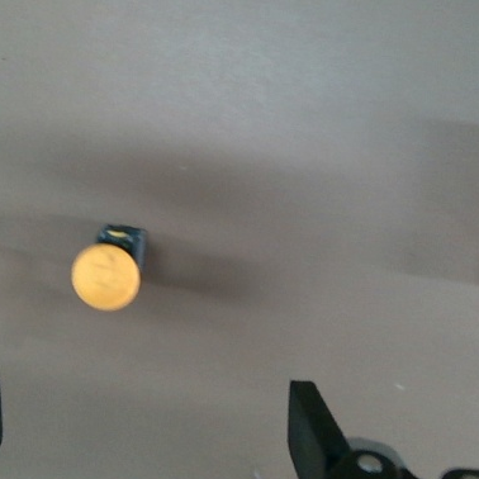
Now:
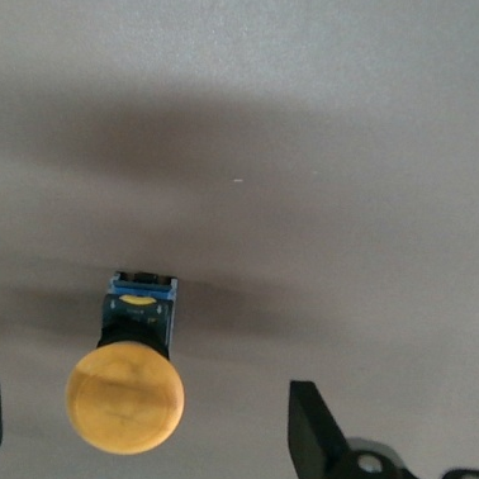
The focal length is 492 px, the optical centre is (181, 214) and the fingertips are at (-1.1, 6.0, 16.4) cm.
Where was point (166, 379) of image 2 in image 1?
[129, 265]
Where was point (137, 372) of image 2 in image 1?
[113, 260]
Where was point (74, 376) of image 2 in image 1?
[77, 259]
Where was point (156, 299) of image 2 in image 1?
[128, 234]
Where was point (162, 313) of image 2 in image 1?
[133, 242]
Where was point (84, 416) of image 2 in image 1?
[81, 283]
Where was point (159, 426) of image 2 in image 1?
[124, 291]
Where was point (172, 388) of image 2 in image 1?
[132, 270]
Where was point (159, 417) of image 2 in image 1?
[124, 286]
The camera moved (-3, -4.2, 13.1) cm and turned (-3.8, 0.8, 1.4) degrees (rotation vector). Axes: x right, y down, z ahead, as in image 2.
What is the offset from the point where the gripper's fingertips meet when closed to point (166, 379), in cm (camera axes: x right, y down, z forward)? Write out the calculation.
In image 1: (129, 265)
Lens distortion: small
Without the rotation = (129, 265) rotated by (3.8, -0.8, -1.4) degrees = (123, 234)
Parallax in y = 234 − 379 = -145 px
Pixels from centre = 234 − 214 = 20 px
Depth = (focal length × move down − pixels from centre × move ahead) ÷ parallax = (492 × (-4.2) − 20 × 13.1) ÷ (-145) = (-2066.4 − 262) ÷ (-145) = -2328.4 ÷ (-145) = 16.1 cm
Right of the camera = (x − centre x) × depth ÷ focal length = (166 − 181) × 16.1 ÷ 492 = -0.5 cm
Down from the camera = (y − centre y) × depth ÷ focal length = (379 − 214) × 16.1 ÷ 492 = 5.4 cm
Offset = (right, down, depth) − fingertips = (-0.5, 5.4, 16.1) − (-1.1, 6.0, 16.4) = (0.6, -0.6, -0.3) cm
Between the fingers? yes
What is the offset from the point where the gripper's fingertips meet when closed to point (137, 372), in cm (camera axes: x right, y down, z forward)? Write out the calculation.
In image 1: (113, 260)
Lens distortion: small
Without the rotation = (113, 260) rotated by (3.8, -0.8, -1.4) degrees = (107, 229)
Parallax in y = 229 − 372 = -143 px
Pixels from centre = 229 − 214 = 15 px
Depth = (focal length × move down − pixels from centre × move ahead) ÷ parallax = (492 × (-4.2) − 15 × 13.1) ÷ (-143) = (-2066.4 − 196.5) ÷ (-143) = -2262.9 ÷ (-143) = 15.8 cm
Right of the camera = (x − centre x) × depth ÷ focal length = (137 − 181) × 15.8 ÷ 492 = -1.4 cm
Down from the camera = (y − centre y) × depth ÷ focal length = (372 − 214) × 15.8 ÷ 492 = 5.1 cm
Offset = (right, down, depth) − fingertips = (-1.4, 5.1, 15.8) − (-1.1, 6.0, 16.4) = (-0.3, -0.9, -0.6) cm
Between the fingers? yes
